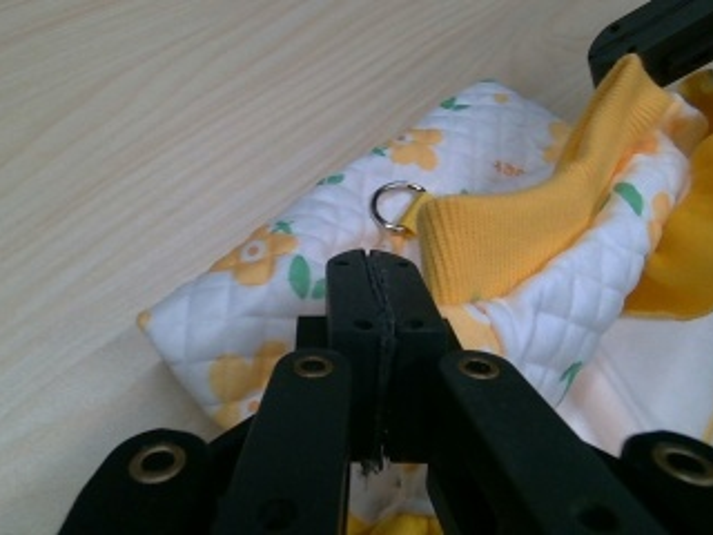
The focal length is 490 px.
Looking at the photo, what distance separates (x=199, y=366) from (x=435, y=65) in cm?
21.6

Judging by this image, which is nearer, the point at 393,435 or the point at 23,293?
the point at 393,435

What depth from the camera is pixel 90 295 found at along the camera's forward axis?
0.533 feet

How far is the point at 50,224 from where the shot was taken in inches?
6.77

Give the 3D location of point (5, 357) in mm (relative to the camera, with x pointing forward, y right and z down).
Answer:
(146, -112, 29)

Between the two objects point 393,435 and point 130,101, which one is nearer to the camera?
point 393,435

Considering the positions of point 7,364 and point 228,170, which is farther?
point 228,170

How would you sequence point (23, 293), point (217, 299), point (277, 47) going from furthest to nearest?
point (277, 47)
point (23, 293)
point (217, 299)

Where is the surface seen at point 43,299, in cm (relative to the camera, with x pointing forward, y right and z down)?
(15.8, -10.7, 1.1)

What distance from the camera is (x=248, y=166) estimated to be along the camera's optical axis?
207 mm

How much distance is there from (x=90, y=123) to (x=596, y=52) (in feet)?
0.651

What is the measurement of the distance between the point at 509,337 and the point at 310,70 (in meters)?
0.192

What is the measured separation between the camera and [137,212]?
7.19 inches

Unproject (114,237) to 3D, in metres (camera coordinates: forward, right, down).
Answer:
(0.176, -0.091, -0.011)

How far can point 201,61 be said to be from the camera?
9.12 inches

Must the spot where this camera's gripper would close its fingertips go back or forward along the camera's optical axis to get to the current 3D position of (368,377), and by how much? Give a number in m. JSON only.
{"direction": "back", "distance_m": 0.035}

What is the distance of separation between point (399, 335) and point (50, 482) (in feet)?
0.403

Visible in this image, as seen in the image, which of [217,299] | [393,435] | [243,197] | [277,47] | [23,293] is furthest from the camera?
[277,47]

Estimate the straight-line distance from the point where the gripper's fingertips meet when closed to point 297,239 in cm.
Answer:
4.4

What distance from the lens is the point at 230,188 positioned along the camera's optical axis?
0.198 meters

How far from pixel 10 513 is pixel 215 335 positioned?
76mm

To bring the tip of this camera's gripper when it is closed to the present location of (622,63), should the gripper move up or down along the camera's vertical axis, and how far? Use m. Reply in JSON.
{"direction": "up", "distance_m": 0.067}

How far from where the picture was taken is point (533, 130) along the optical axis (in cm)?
21.9

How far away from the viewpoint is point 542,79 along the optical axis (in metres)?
0.288

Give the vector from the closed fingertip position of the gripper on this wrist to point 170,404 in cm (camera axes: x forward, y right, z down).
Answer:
(3.8, -6.2, 3.7)

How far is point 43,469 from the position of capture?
0.135 m

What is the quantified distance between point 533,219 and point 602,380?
0.395 feet
